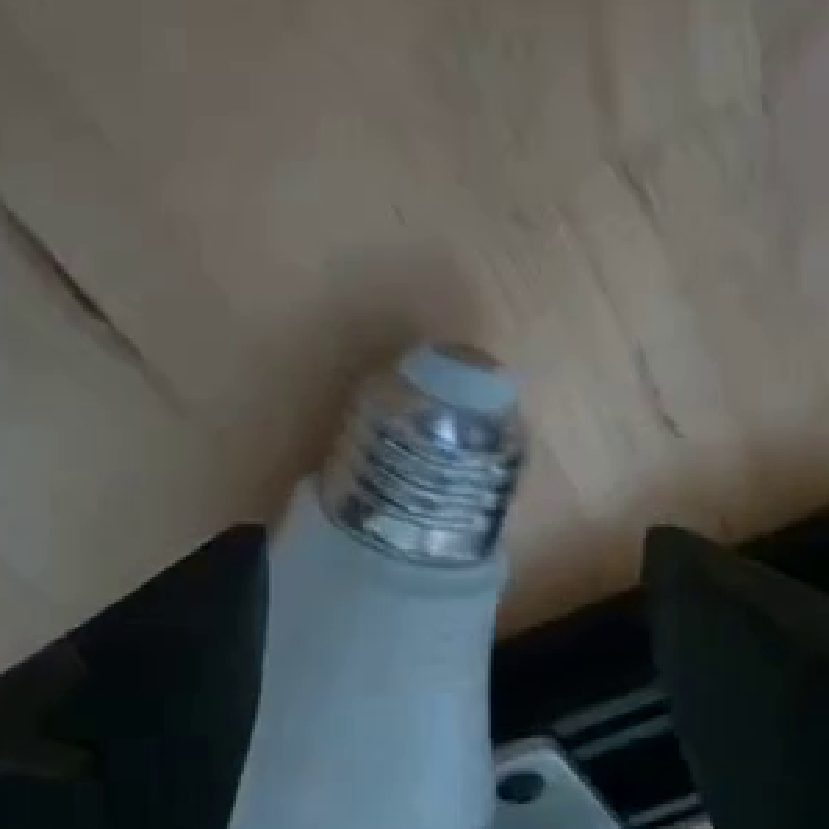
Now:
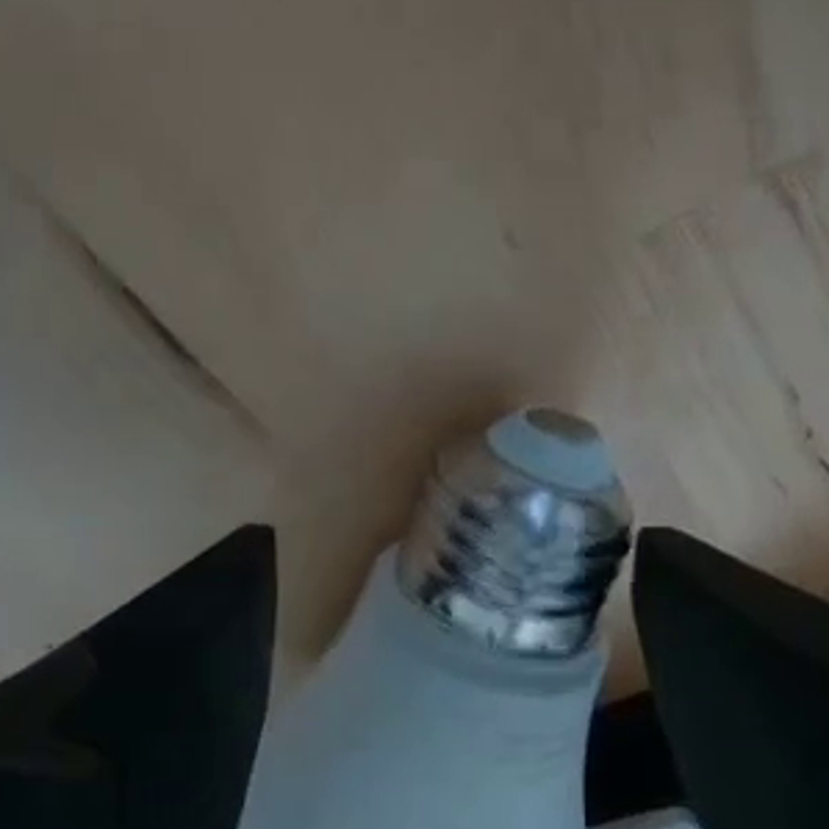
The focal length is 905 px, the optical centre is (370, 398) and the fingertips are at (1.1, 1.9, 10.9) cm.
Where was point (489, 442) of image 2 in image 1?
[401, 372]
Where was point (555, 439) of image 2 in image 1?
[463, 366]
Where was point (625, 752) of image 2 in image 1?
[507, 675]
